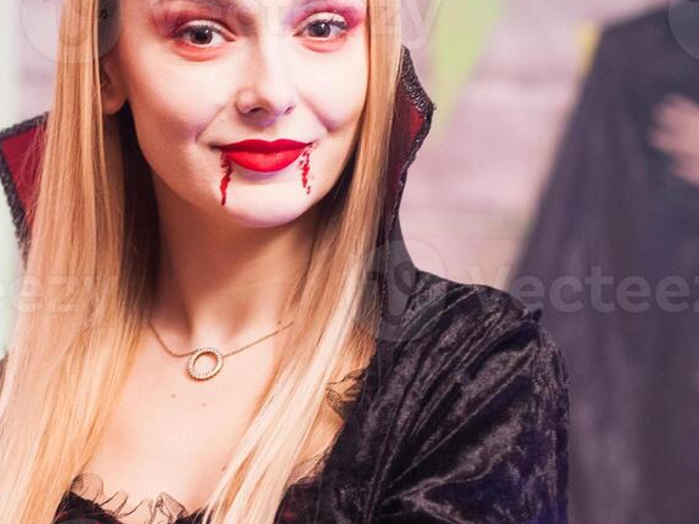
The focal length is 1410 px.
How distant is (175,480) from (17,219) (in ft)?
1.08

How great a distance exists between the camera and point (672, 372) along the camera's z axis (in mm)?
2674

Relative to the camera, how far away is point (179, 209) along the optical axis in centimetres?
124

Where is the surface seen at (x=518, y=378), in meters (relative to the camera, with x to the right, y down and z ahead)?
(0.12, 0.09, 1.08)

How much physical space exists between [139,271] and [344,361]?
259mm

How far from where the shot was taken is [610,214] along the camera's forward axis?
2735 millimetres

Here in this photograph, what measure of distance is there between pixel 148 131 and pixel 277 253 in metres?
0.16

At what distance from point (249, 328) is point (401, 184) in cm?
18

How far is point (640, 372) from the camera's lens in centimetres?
269

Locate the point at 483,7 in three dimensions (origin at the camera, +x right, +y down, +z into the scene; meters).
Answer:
(0.25, -0.49, 2.83)

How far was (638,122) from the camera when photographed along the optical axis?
2.73m

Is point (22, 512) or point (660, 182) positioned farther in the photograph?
point (660, 182)

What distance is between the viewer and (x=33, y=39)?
2930 mm

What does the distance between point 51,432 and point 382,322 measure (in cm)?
31

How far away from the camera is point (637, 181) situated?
107 inches

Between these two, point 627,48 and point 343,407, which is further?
point 627,48

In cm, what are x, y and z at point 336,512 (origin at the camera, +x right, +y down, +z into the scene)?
(-1, 19, 108)

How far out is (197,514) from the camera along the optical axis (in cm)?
113

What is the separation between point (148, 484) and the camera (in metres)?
1.17

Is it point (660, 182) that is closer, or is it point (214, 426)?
point (214, 426)

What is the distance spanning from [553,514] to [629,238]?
66.6 inches
